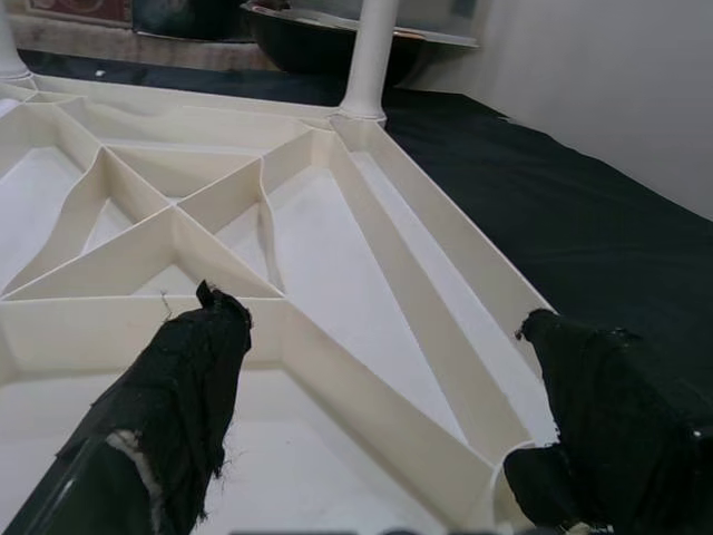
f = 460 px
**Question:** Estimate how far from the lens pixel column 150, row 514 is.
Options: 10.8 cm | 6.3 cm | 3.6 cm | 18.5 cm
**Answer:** 6.3 cm

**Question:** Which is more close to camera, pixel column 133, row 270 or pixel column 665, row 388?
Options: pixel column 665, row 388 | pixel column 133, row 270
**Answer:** pixel column 665, row 388

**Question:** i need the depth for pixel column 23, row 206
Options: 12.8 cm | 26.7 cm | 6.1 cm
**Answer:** 26.7 cm

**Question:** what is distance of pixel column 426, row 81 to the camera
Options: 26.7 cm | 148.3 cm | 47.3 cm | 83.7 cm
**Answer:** 83.7 cm

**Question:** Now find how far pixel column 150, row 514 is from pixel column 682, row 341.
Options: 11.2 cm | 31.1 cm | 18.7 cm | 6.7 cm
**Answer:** 31.1 cm

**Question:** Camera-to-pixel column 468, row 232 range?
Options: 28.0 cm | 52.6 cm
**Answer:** 28.0 cm

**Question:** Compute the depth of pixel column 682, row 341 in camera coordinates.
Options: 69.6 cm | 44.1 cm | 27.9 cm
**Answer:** 27.9 cm

